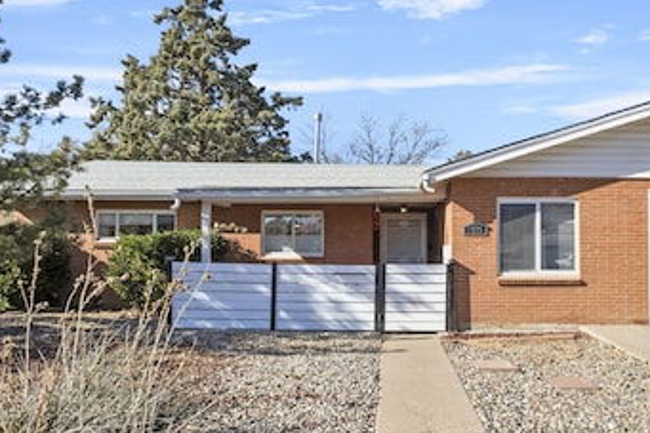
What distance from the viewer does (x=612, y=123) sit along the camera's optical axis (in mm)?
11964

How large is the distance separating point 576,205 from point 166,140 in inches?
890

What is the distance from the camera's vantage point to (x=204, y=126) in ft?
103

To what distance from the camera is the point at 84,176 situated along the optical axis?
17773 millimetres

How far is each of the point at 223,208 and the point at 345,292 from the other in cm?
571

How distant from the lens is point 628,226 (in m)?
12.1

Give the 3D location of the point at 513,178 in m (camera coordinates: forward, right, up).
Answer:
(12.32, 3.32, 0.67)

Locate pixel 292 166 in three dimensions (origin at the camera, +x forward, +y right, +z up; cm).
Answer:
(2015, -86, 138)

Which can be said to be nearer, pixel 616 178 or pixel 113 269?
pixel 616 178

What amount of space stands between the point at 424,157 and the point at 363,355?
3310cm

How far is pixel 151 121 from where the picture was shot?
3234 centimetres

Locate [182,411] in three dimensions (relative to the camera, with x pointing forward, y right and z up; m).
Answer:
(4.79, -0.93, -1.28)

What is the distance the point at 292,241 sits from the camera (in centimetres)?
1701

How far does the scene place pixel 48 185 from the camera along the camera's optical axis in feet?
33.7

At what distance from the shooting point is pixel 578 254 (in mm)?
12204

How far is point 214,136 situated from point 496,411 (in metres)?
26.8

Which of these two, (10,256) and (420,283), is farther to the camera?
(420,283)

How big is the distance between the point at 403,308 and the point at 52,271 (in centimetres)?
830

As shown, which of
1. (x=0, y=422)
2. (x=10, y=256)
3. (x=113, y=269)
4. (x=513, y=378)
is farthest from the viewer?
(x=113, y=269)

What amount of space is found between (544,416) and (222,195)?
9297 mm

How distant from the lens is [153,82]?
111 ft

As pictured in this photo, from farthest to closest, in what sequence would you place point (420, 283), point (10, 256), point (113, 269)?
1. point (113, 269)
2. point (420, 283)
3. point (10, 256)
